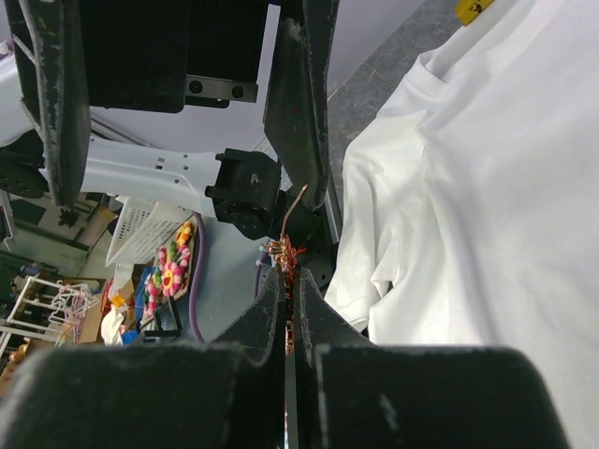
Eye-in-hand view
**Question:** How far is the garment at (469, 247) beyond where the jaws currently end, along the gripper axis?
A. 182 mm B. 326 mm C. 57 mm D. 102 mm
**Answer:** D.

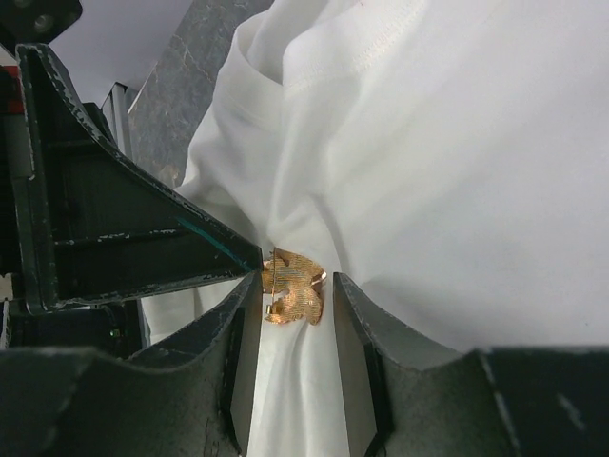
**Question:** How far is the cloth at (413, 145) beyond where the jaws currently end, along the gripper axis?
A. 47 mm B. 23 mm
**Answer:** A.

